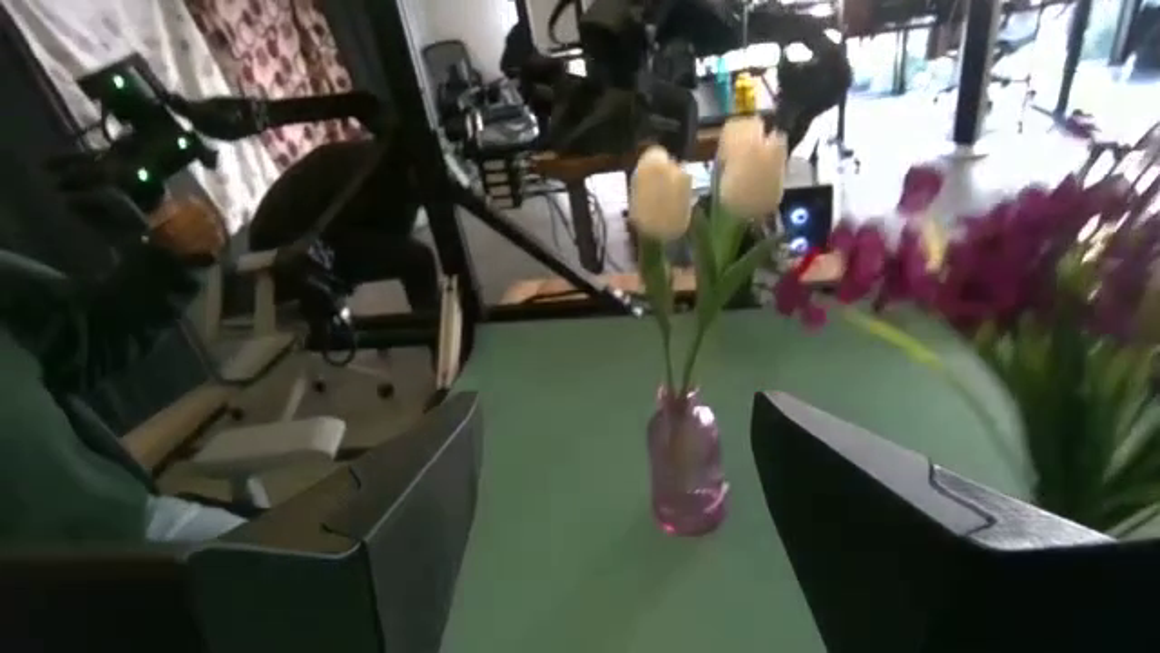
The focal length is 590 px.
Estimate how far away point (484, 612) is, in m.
0.467
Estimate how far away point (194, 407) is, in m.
2.454
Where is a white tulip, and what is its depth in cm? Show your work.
Position in the image: (662, 182)
Edges: (657, 238), (664, 149)
Apparent size = √((664 - 657)² + (238 - 149)²) = 89 px
Actual size ≈ 4.9 cm
Distance = focal length × actual size / apparent size = 590 × 4.9 / 89 = 32.5 cm
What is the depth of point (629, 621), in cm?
43.8
